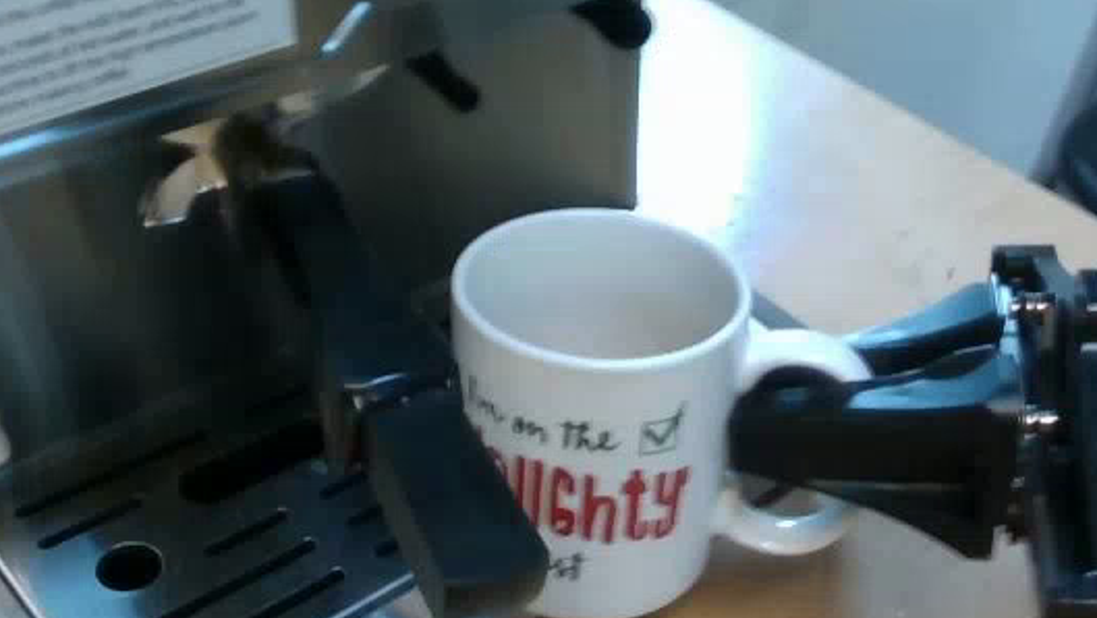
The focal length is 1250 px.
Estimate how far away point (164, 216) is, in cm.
33.3
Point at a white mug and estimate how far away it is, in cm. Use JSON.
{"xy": [610, 343], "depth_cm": 38.3}
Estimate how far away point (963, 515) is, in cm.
32.2
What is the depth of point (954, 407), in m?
0.307
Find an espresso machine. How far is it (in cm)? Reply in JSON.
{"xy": [185, 189], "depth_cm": 32.9}
